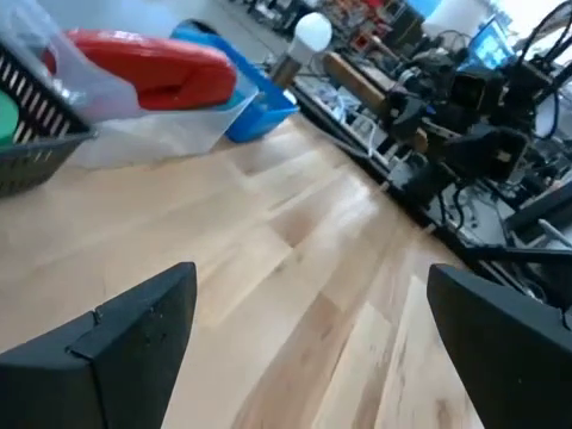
Which direction, left or right, aligns the end effector with the stapler at (156,69)?
=> Left
Which direction, left or right, aligns the end effector with the black basket at (6,167)?
=> Left
With 200 mm more along my pointing direction, would I still be short of the stapler at (156,69)?
=> Yep
Still short of the black basket at (6,167) after the jaws advance 60 mm straight ahead?
=> Yep
Do the fingers need to come up or go down in the wrist cam's view to aim at the black basket at (6,167)?
=> Up
